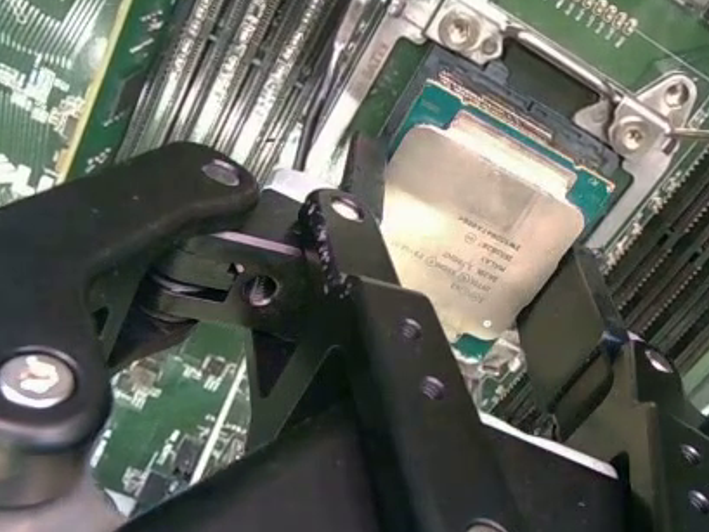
Of the two, the spot at (359, 262) and the spot at (188, 129), the farther is the spot at (188, 129).
Weighing the spot at (292, 347) against the spot at (455, 363) for camera distance, the nearer is the spot at (455, 363).
The spot at (148, 106) sits 0.162 meters from the camera.
From where the picture was taken, the spot at (61, 84) is about 0.163 meters away.
The spot at (548, 21) sits 0.146 meters from the camera.
The spot at (61, 84) and the spot at (455, 363) sit about 0.125 meters from each other.
